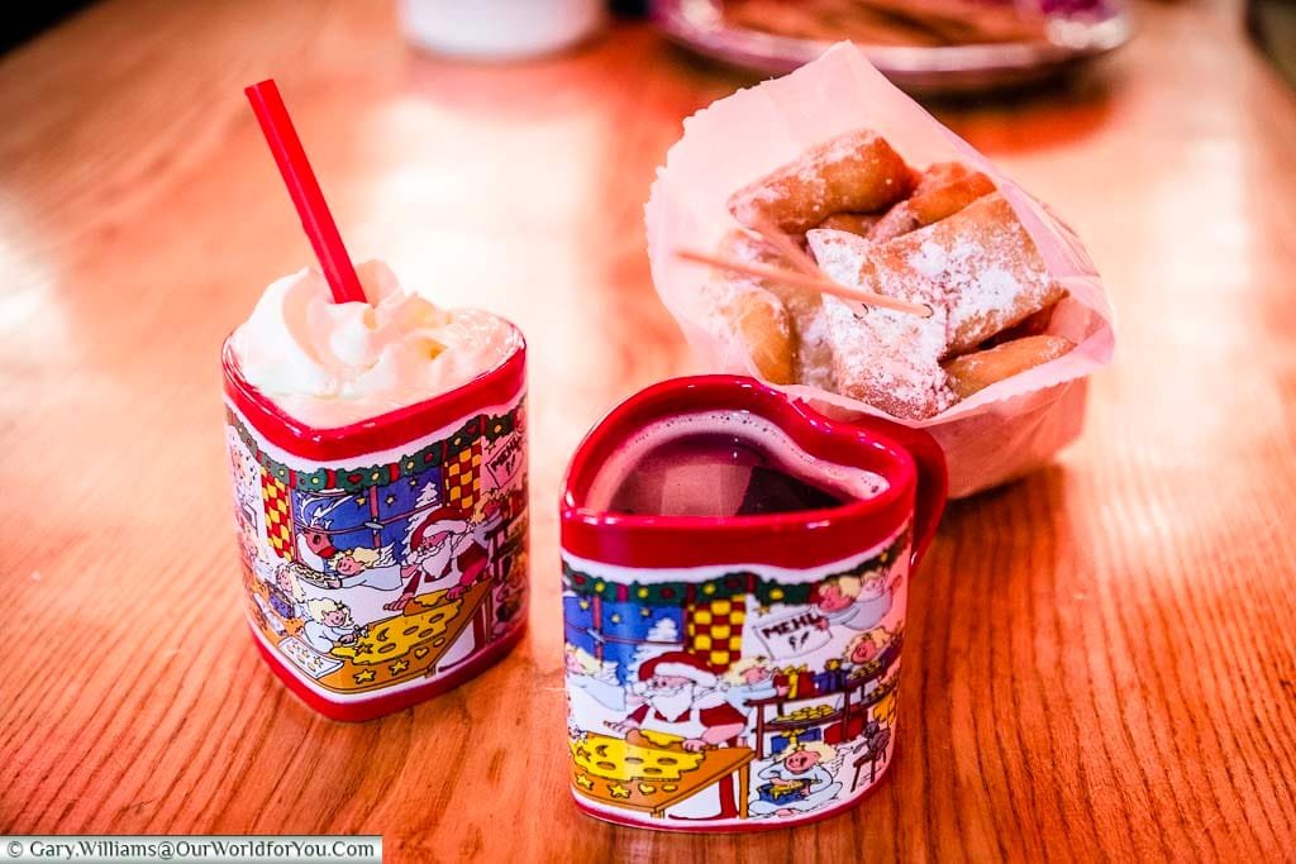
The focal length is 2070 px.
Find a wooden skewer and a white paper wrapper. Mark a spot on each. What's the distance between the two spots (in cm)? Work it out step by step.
Wooden skewer: pixel (805, 282), depth ≈ 53.5 cm
White paper wrapper: pixel (922, 141), depth ≈ 63.7 cm
Gap across the image ≈ 6.7 cm
Depth gap = 63.7 - 53.5 = 10.2 cm
Total distance = √(gap across the image² + depth gap²) = √(6.7² + 10.2²) = 12.2 cm
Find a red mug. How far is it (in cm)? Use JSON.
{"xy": [741, 621], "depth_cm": 48.4}
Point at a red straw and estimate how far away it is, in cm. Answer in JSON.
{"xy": [306, 191], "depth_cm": 54.3}
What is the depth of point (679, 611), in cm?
48.3
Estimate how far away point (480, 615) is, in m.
0.558
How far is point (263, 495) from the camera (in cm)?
52.4
